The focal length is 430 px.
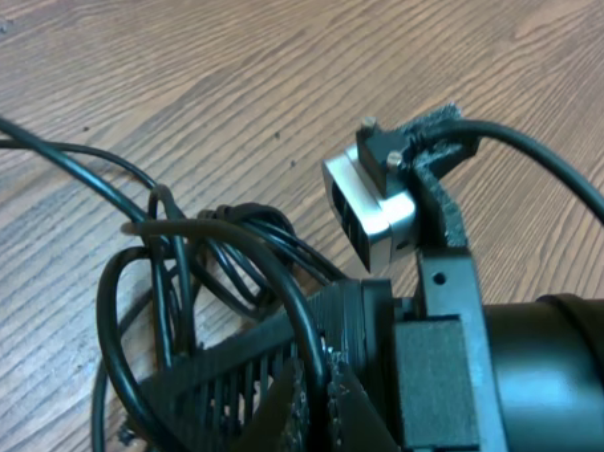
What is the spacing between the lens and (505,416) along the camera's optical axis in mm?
102

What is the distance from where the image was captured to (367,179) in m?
0.155

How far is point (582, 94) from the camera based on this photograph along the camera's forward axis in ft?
1.600

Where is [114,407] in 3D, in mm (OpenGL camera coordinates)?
(-98, -95, -229)

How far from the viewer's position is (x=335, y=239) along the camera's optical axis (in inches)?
12.18

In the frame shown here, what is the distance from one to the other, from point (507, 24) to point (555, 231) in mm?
266

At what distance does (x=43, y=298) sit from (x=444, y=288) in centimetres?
22.1

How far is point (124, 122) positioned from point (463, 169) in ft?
0.906

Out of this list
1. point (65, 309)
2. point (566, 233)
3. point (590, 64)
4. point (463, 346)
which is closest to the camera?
point (463, 346)

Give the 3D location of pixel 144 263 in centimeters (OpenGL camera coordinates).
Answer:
(-9.4, -2.2, -26.1)

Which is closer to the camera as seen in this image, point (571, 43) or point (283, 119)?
point (283, 119)

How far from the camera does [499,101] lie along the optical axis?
1.420 feet

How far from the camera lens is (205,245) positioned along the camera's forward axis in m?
0.272

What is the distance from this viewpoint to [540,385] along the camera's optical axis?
10.3 cm

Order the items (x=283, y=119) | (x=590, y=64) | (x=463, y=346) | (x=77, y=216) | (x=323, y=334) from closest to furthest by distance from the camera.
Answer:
1. (x=463, y=346)
2. (x=323, y=334)
3. (x=77, y=216)
4. (x=283, y=119)
5. (x=590, y=64)

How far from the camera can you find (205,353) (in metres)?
0.137

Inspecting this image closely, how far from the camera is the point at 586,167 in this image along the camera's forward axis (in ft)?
1.429

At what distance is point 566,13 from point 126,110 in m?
0.571

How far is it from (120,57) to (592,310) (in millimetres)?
320

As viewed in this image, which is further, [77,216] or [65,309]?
[77,216]

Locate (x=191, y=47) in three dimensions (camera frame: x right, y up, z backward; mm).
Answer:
(-84, 137, -335)

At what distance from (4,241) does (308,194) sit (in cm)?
18.6
